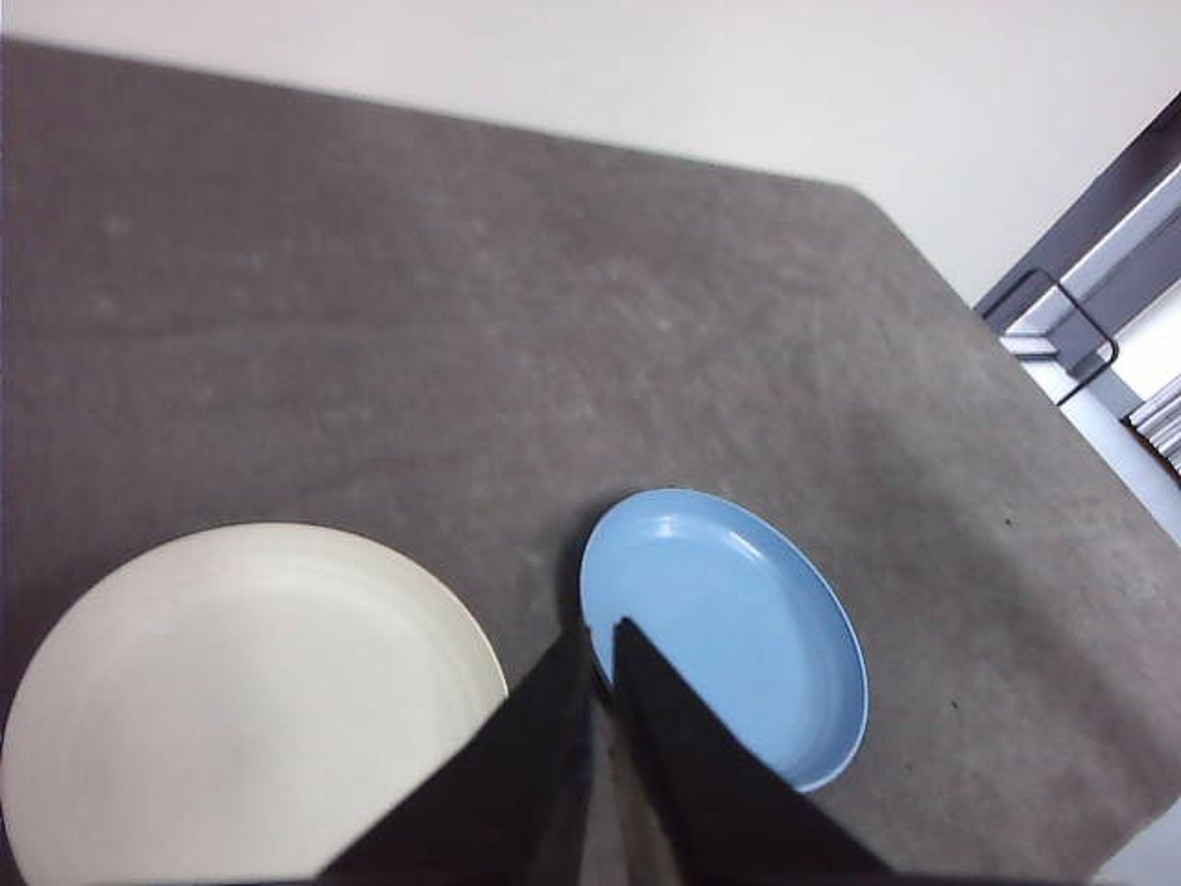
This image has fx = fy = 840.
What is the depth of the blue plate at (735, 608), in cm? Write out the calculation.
Actual span ≈ 20.1 cm
Edges: (588, 544), (868, 704)
Span in pixels = √((868 − 588)² + (704 − 544)²) = 322 px
Distance = focal length × actual span / span in pixels = 840 × 20.1 / 322 = 52.4 cm
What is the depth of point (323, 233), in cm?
60.3
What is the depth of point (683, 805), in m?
0.075
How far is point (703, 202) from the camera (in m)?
0.933
